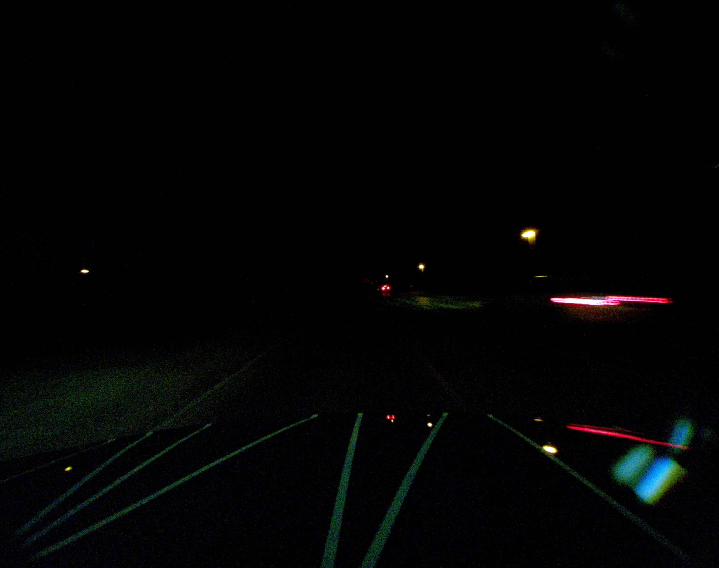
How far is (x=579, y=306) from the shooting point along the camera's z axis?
5.71 metres

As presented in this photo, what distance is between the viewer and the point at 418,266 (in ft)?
163

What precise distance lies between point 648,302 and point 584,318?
40.3 inches

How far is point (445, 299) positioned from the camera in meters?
23.4

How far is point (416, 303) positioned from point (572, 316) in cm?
1491

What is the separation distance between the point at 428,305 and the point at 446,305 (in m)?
1.28

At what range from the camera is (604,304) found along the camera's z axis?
5.25 meters

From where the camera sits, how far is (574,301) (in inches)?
233

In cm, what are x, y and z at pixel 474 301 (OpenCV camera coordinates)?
(875, 113, 1948)

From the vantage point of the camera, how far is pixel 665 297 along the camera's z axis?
4855 mm

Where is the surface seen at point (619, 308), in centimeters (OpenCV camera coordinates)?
(506, 42, 494)

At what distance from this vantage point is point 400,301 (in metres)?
23.8

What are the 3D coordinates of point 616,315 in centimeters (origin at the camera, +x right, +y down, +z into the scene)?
(507, 57, 500)

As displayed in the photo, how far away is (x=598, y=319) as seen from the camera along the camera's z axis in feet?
17.2

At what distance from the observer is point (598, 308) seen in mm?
5313
